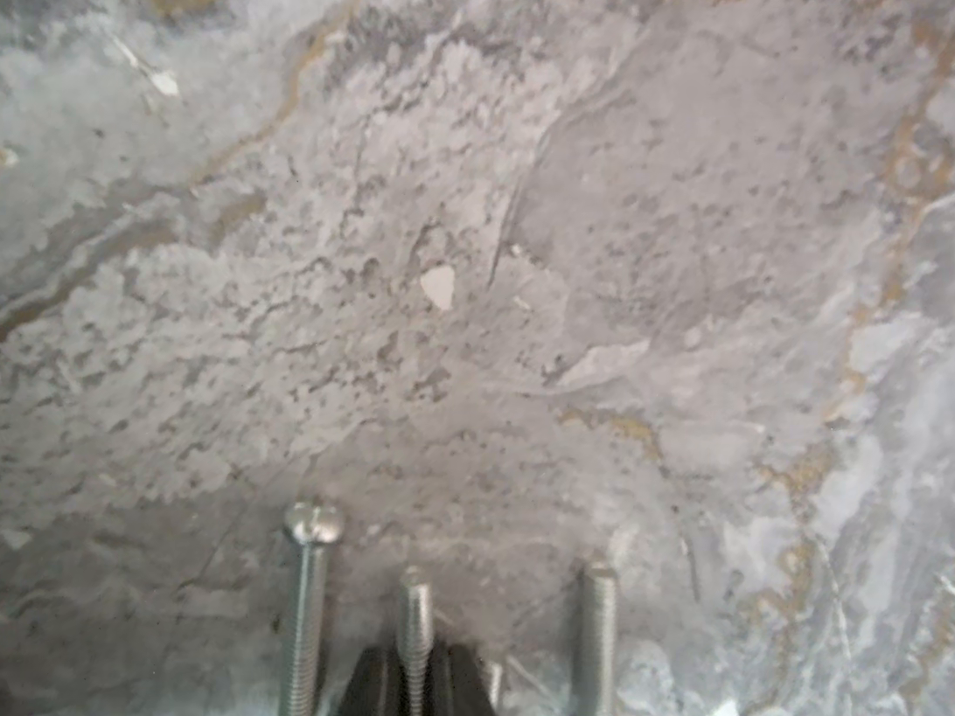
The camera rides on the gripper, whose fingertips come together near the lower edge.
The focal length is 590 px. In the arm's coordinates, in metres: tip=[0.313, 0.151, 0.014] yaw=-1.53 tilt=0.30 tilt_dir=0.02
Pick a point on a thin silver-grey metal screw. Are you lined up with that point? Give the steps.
Thin silver-grey metal screw: pixel (310, 520)
Spot straight below the gripper: (425, 676)
Error right in the picture: about -0.018 m
Error up in the picture: about 0.025 m
Picture right, in the arm's axes = (cos(yaw), sin(yaw)) = (cos(-1.53), sin(-1.53)) = (0.041, -0.999)
Picture up, in the arm's axes = (-sin(yaw), cos(yaw)) = (0.999, 0.041)
Move = error right * picture right + error up * picture up = -0.018 * (0.041, -0.999) + 0.025 * (0.999, 0.041) = (0.024, 0.019) m
Goal = tip + move = (0.313, 0.151) + (0.024, 0.019) = (0.337, 0.170) m
Length of the move = sqrt(0.024^2 + 0.019^2) = 0.031 m
Lined up (within 0.02 m)? 0.031 >= 0.02, so no
